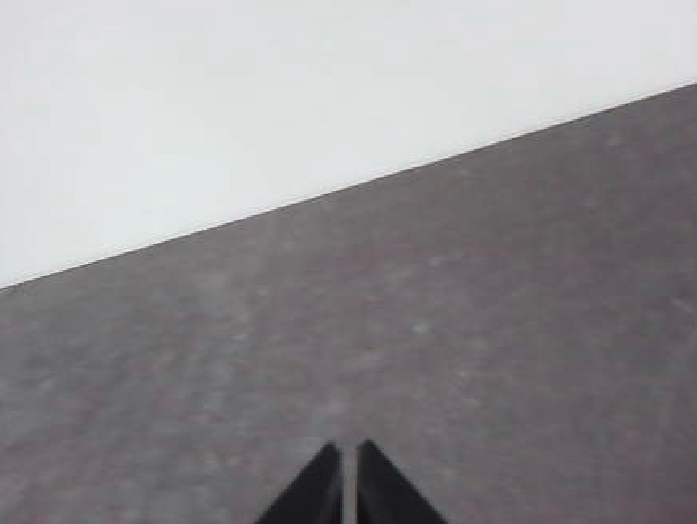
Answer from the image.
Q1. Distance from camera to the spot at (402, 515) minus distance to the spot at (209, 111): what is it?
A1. -0.606 meters

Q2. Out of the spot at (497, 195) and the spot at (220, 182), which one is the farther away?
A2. The spot at (220, 182)

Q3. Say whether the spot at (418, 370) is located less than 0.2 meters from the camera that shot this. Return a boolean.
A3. False

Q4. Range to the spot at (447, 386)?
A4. 0.448 meters

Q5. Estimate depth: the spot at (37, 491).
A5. 0.490 meters

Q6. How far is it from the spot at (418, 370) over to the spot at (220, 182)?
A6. 0.357 meters

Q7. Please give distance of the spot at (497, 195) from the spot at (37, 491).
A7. 0.427 meters

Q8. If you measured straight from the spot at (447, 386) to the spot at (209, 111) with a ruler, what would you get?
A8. 0.387 meters

